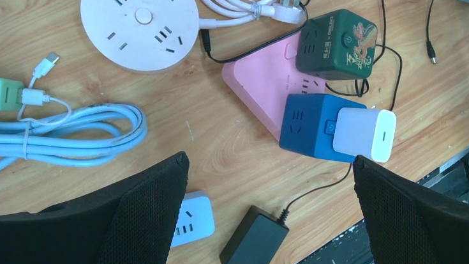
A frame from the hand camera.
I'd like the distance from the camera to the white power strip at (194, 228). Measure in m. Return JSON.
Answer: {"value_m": 0.279}
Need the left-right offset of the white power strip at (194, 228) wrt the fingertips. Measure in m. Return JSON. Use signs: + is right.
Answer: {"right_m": -0.076}
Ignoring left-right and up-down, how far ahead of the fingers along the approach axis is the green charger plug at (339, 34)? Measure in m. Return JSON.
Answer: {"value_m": 0.138}
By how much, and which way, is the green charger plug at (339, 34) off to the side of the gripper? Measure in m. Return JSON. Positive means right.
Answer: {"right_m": 0.061}
